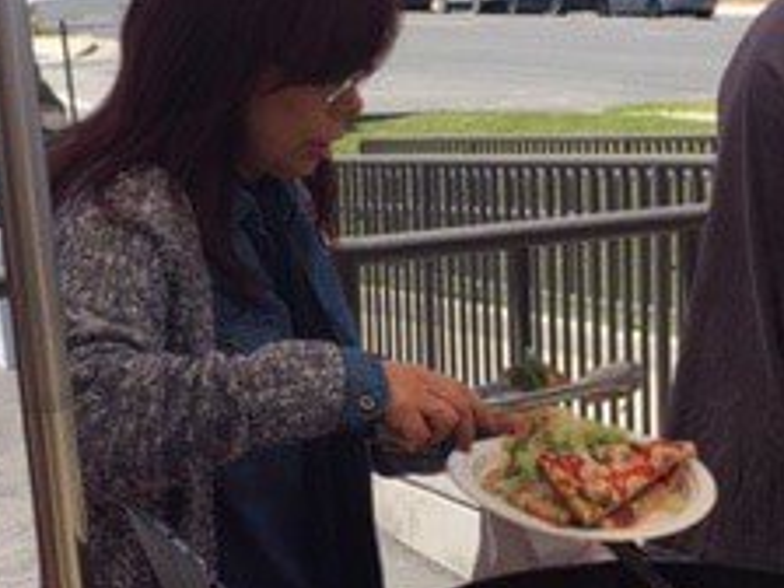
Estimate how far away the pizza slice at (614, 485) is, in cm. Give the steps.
Opposite edges: (538, 476), (693, 461)
Physical size ≈ 20.4 cm
Size in pixels = sqrt((693 - 538)^2 + (476 - 461)^2) = 156 px
Focal length ≈ 1720 px
Depth = focal length * physical size / size in pixels = 1720 * 20.4 / 156 = 224.9 cm
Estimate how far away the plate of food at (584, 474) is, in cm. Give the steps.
Opposite edges: (472, 449), (708, 516)
Physical size ≈ 32.6 cm
Size in pixels = sqrt((708 - 472)^2 + (516 - 449)^2) = 245 px
Depth = focal length * physical size / size in pixels = 1720 * 32.6 / 245 = 228.9 cm
